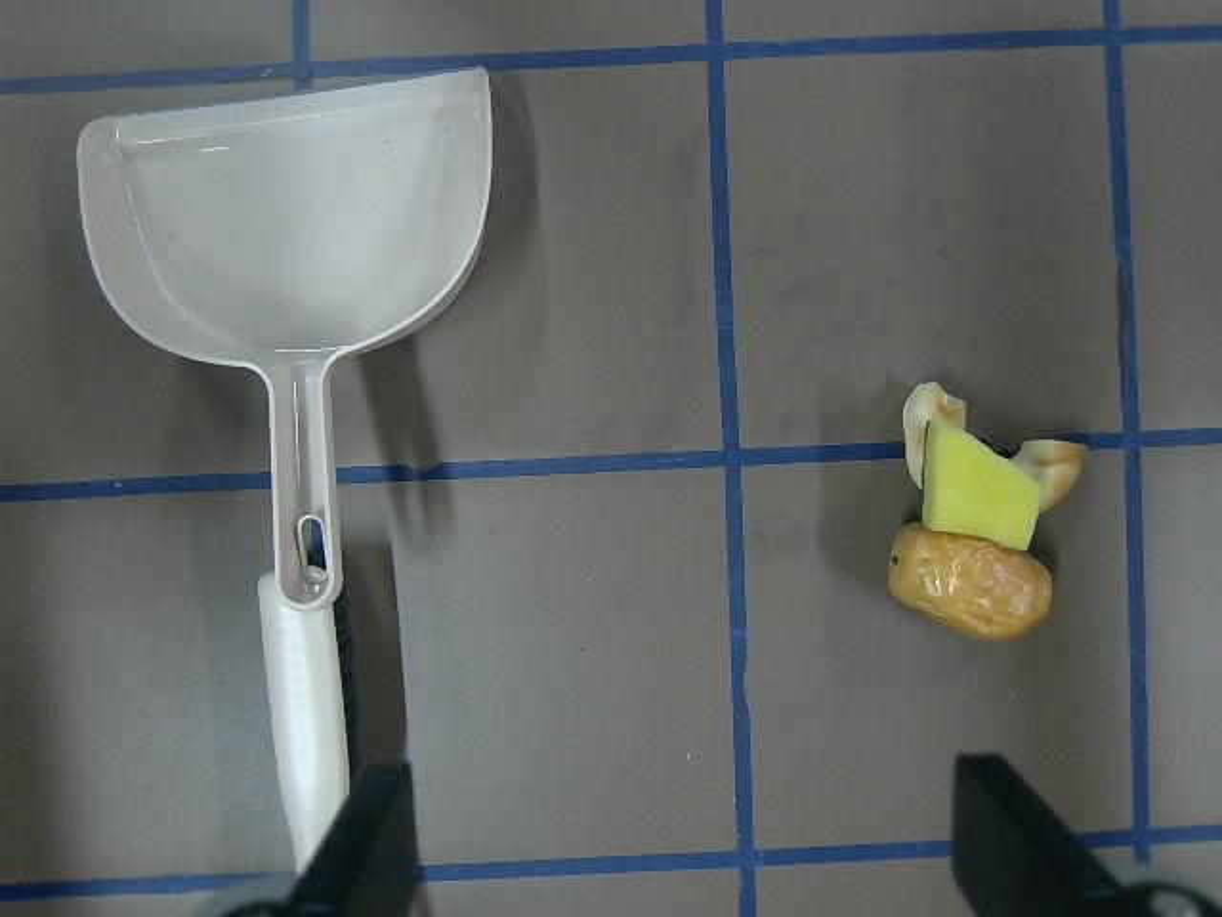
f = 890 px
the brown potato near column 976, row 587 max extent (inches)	3
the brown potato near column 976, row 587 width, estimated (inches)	2
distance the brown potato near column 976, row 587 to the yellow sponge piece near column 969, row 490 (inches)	2
